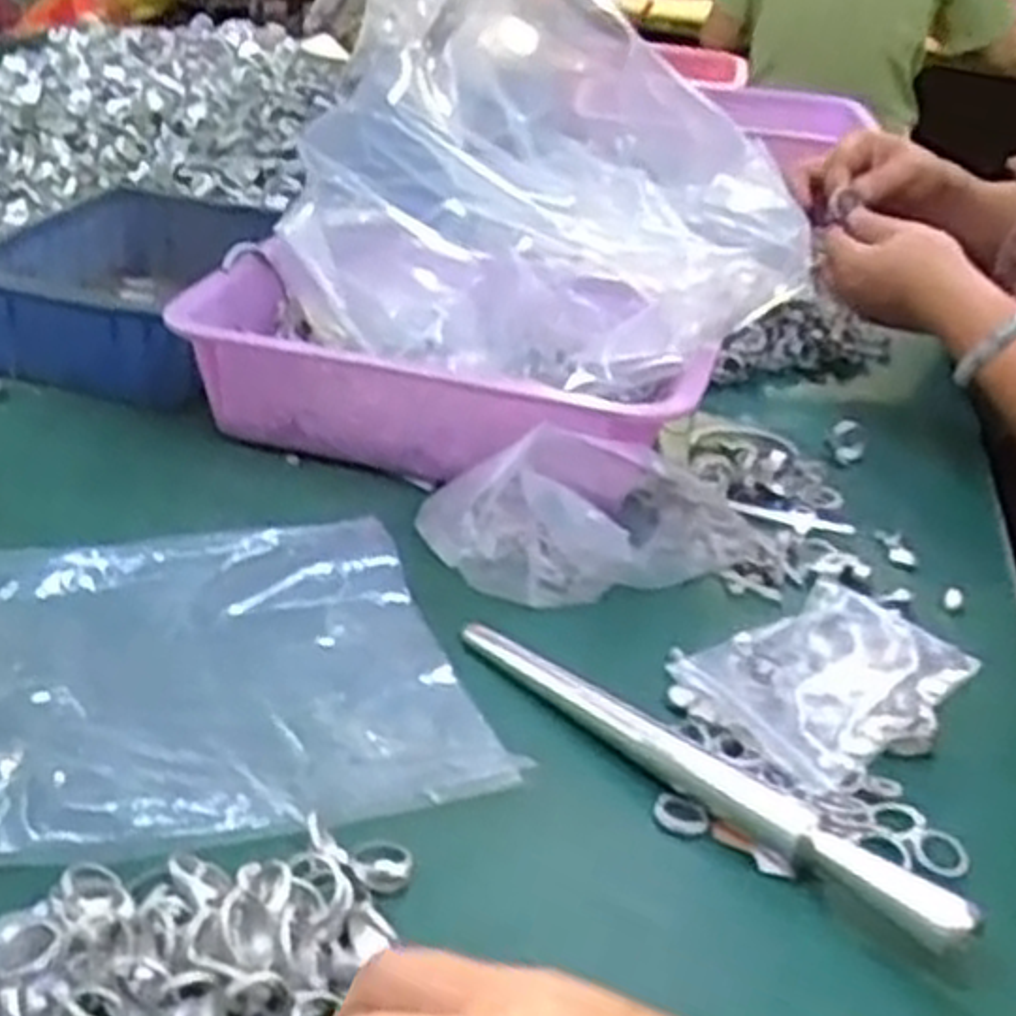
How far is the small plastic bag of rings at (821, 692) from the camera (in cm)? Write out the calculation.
Edge pixels: (667, 662), (977, 672)
True span ~ 13.6 cm
Span in pixels = sqrt((977 - 667)**2 + (672 - 662)**2) = 310 px
Focal length ~ 1300 px
Depth = focal length * true span / span in pixels = 1300 * 13.6 / 310 = 57.0 cm
